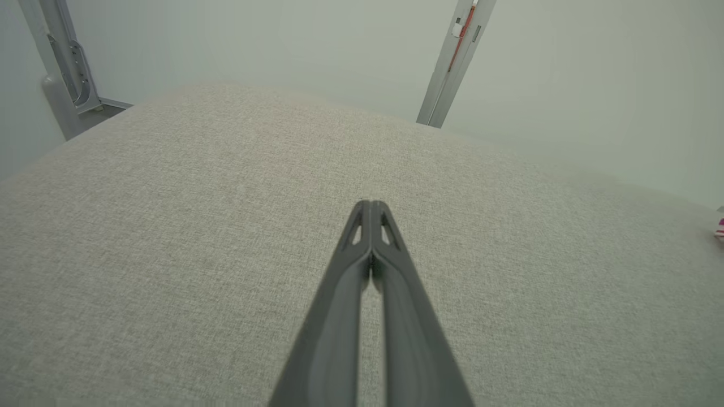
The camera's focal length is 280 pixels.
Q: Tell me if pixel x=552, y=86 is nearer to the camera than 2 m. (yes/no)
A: Yes.
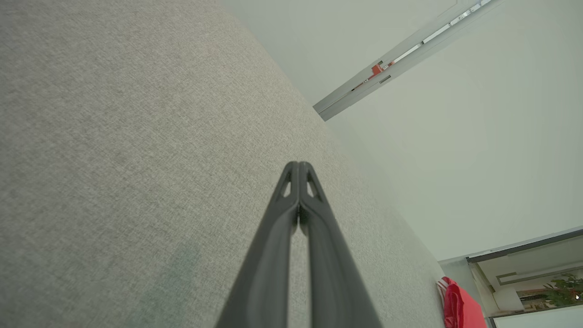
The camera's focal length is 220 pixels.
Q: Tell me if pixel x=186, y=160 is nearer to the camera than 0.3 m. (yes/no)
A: Yes.
